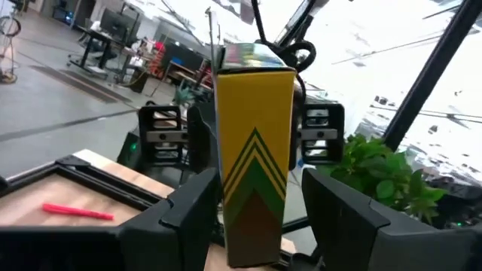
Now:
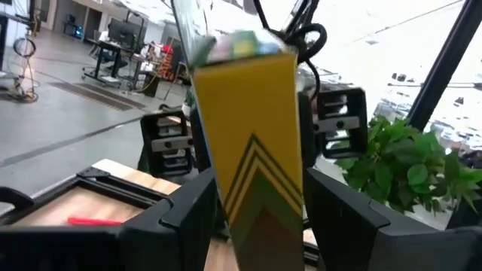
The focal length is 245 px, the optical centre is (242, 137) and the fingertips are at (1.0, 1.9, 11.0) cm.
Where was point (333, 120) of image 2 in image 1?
[314, 130]
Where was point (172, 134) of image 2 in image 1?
[166, 127]
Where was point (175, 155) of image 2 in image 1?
[166, 147]
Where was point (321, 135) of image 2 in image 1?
[302, 143]
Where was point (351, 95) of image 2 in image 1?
[332, 110]
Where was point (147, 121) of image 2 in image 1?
[145, 112]
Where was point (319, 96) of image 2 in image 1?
[304, 107]
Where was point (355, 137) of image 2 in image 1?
[332, 147]
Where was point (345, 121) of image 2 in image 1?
[324, 132]
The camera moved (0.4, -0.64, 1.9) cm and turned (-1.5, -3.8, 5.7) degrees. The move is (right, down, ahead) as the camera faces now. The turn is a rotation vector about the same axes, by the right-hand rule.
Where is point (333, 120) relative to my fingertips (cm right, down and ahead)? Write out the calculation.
Match in image 1: (314, 130)
Lens distortion: small
Corrected for the turn = (314, 130) rotated by (1.5, 3.8, -5.7) degrees = (331, 115)
Disparity in y = 115 - 120 = -5 px, too small to triangulate
Estimated depth ≈ 21.6 cm
Right of the camera = (x - centre x) · depth / focal length = (333 - 242) · 21.6 / 245 = 8.0 cm
Down from the camera = (y - centre y) · depth / focal length = (120 - 137) · 21.6 / 245 = -1.5 cm
Offset = (right, down, depth) - fingertips = (8.0, -1.5, 21.6) - (1.0, 1.9, 11.0) = (7.0, -3.4, 10.6) cm
Between the fingers? no
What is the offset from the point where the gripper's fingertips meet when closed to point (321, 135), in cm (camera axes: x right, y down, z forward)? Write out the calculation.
Match in image 1: (302, 143)
Lens distortion: small
Corrected for the turn = (302, 143) rotated by (1.5, 3.8, -5.7) degrees = (319, 130)
Disparity in y = 130 - 135 = -5 px, too small to triangulate
Estimated depth ≈ 22.2 cm
Right of the camera = (x - centre x) · depth / focal length = (321 - 242) · 22.2 / 245 = 7.2 cm
Down from the camera = (y - centre y) · depth / focal length = (135 - 137) · 22.2 / 245 = -0.2 cm
Offset = (right, down, depth) - fingertips = (7.2, -0.2, 22.2) - (1.0, 1.9, 11.0) = (6.2, -2.1, 11.2) cm
Between the fingers? no
